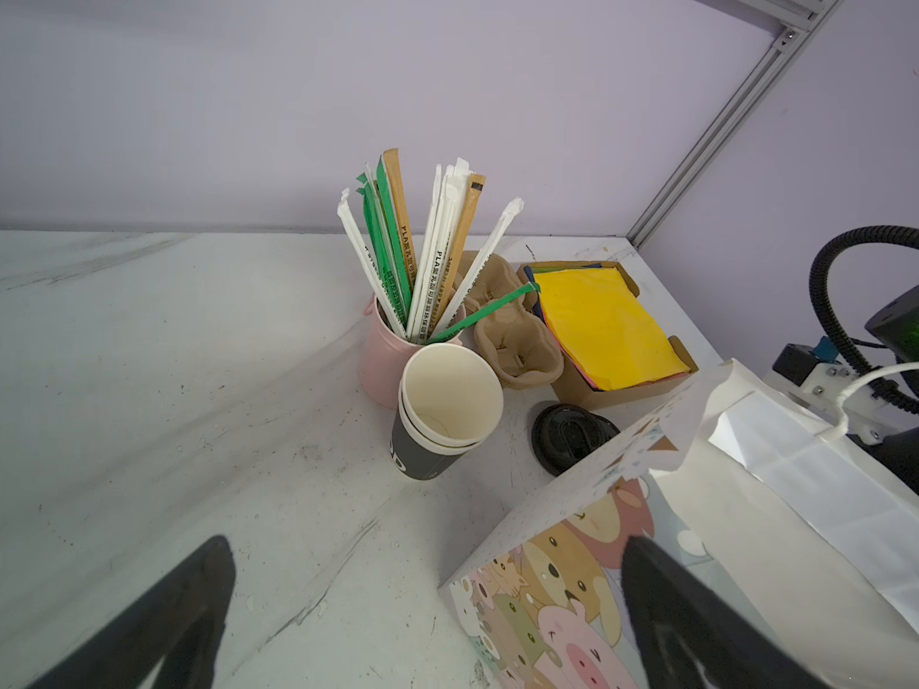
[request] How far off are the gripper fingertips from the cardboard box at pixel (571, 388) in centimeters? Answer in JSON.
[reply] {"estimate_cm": 43.3}
